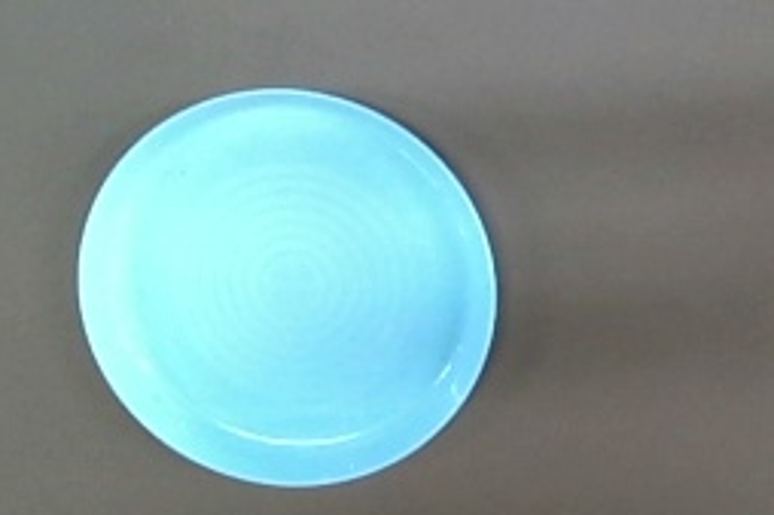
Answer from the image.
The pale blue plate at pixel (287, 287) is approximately 0.189 metres in width.
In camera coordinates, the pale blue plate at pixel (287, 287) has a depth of 0.540 metres.
